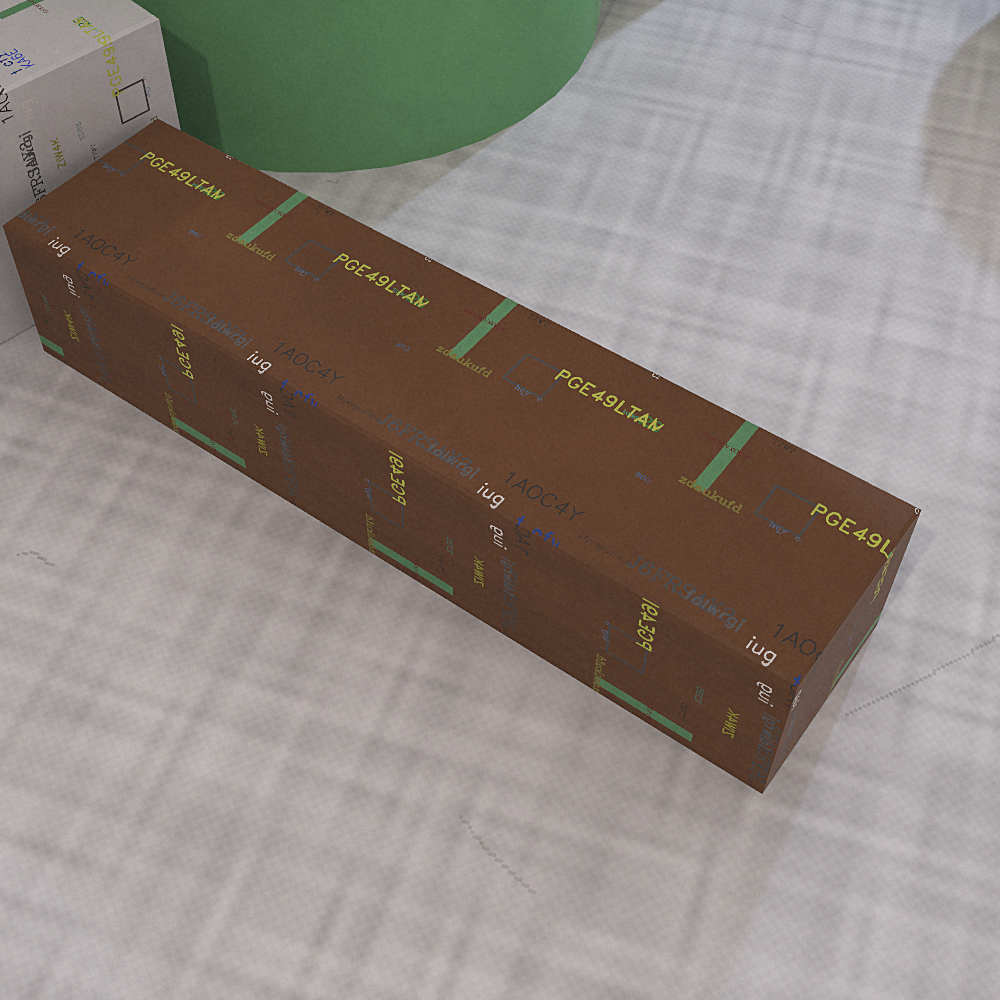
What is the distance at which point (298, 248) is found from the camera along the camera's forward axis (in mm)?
307

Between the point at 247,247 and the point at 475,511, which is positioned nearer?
the point at 475,511

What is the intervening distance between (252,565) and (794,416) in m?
0.128

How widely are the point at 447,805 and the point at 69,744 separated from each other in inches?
2.92

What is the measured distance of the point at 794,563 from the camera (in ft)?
0.842

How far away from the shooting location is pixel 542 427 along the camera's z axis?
0.906 feet

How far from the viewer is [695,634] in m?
0.250

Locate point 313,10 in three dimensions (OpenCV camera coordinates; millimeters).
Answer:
(-45, -118, 347)

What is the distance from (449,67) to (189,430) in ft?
0.399

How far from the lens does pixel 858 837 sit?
0.267 meters

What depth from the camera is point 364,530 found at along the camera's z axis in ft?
0.987

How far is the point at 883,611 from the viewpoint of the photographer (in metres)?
0.299

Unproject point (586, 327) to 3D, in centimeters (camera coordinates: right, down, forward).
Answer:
(2.1, -4.2, 35.0)

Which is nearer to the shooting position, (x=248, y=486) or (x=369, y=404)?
(x=369, y=404)

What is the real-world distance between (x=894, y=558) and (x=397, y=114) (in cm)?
18.5

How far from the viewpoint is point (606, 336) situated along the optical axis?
34.9 centimetres

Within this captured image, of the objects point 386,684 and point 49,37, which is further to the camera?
point 49,37
